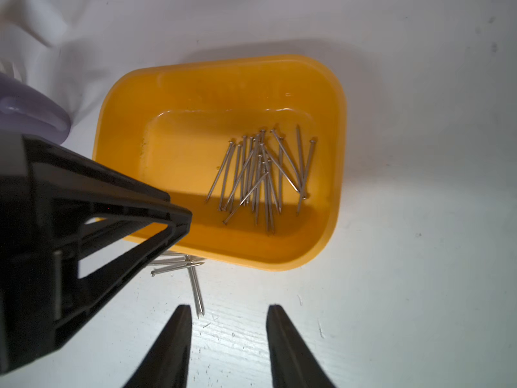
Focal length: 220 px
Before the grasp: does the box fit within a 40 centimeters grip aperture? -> yep
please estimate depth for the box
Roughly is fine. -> 16 centimeters
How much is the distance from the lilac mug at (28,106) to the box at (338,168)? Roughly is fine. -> 36 centimeters
